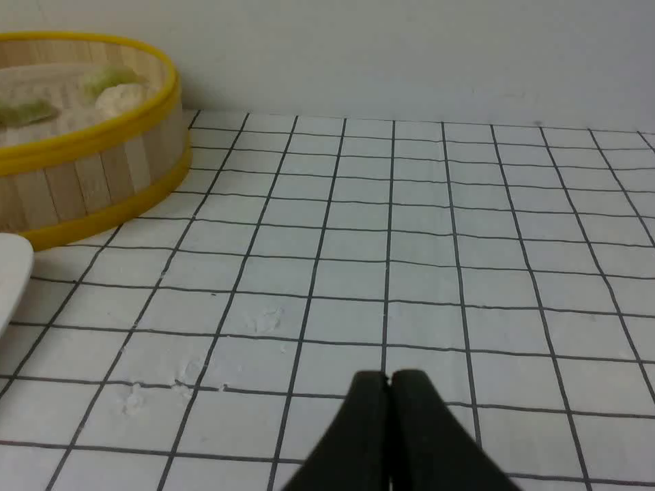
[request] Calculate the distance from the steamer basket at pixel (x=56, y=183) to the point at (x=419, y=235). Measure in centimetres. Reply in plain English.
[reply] The distance separating the steamer basket at pixel (x=56, y=183) and the point at (x=419, y=235) is roughly 23.0 cm.
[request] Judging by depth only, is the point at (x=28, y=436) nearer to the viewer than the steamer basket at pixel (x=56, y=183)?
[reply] yes
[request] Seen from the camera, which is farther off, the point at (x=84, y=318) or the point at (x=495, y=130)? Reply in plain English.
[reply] Comparing the point at (x=84, y=318) with the point at (x=495, y=130), the object at greater depth is the point at (x=495, y=130).
